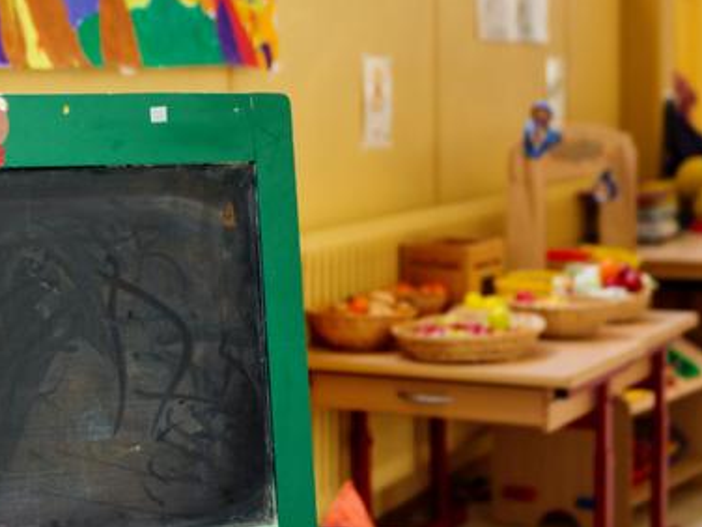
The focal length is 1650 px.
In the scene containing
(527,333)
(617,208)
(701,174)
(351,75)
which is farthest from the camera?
(701,174)

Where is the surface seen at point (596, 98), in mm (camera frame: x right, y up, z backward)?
(906, 609, -6071)

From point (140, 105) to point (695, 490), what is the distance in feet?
10.3

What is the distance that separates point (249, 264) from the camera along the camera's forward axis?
2010mm

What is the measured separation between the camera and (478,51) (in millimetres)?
4926

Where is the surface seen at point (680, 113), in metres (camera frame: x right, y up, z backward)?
(1.29, 0.59, -6.43)

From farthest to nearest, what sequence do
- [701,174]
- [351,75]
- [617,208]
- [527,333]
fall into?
[701,174], [617,208], [351,75], [527,333]

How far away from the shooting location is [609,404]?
358 centimetres

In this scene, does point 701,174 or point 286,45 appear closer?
point 286,45

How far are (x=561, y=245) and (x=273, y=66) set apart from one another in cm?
187

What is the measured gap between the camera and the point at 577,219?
5.46 meters

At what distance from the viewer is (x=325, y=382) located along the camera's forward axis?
3.55 m

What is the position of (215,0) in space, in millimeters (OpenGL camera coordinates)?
(-280, 543, -3405)

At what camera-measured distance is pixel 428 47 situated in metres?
4.59

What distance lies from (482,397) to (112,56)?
3.28 feet

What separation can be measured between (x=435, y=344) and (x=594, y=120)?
9.37ft

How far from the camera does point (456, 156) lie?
4.80 m

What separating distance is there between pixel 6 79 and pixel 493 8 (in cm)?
241

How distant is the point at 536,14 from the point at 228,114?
11.4 feet

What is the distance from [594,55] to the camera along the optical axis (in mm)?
6024

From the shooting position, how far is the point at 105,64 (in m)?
3.10

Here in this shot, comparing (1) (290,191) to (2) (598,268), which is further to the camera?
(2) (598,268)

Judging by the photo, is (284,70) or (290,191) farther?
(284,70)
